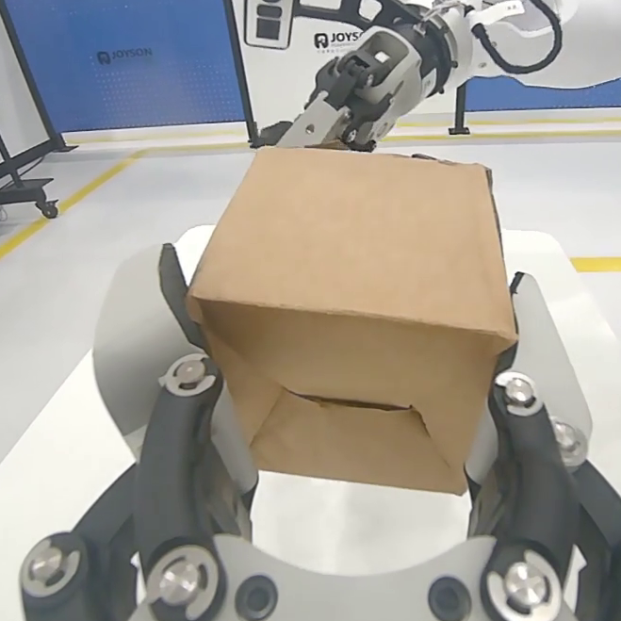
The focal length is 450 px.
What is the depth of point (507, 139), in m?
2.898
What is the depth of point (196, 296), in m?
0.101
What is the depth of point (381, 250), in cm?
11.7
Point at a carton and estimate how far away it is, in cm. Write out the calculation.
Position in the image: (357, 266)
Edges: (186, 299), (516, 334)
Size in the image = sqrt((516 - 186)^2 + (334 - 299)^2) = 332 px
Physical size: about 7.4 cm
Distance from the camera = focal length * physical size / size in the image = 450 * 7.4 / 332 = 10.0 cm
